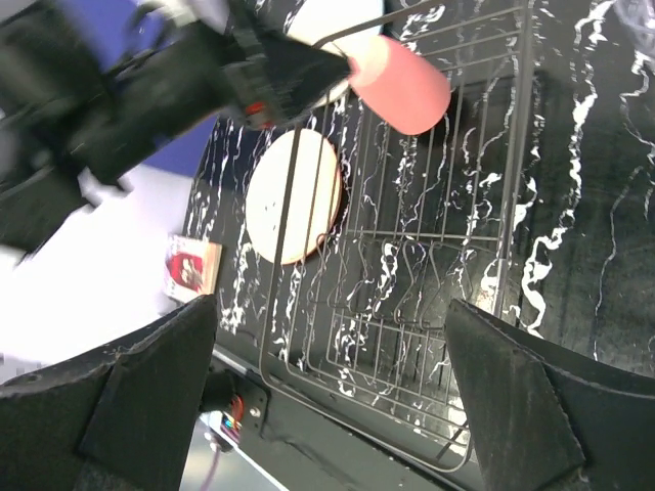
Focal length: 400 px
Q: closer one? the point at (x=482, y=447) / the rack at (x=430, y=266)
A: the point at (x=482, y=447)
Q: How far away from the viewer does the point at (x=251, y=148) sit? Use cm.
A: 72.7cm
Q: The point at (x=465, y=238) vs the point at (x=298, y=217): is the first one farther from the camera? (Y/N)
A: N
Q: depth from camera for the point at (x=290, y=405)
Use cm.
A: 57.3cm
